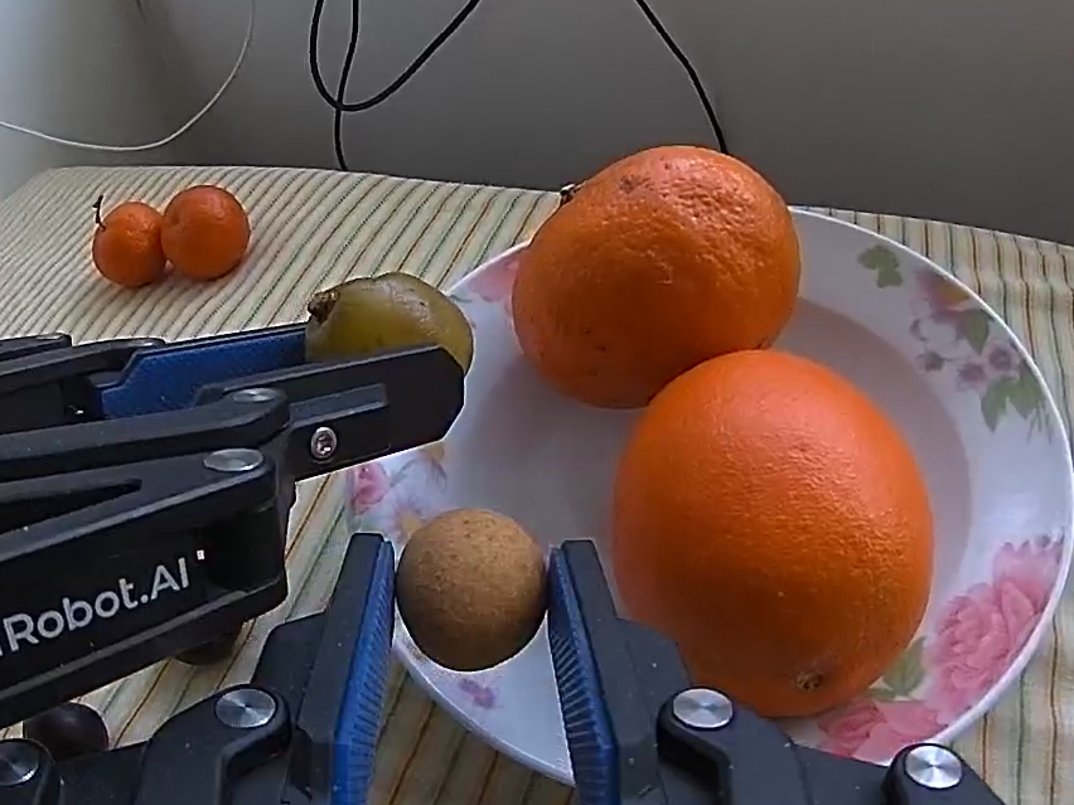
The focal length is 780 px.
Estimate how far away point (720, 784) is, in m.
0.066
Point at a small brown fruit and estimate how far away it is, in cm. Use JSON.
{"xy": [470, 590], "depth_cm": 11.2}
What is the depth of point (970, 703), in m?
0.112
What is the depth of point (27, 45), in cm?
43.5
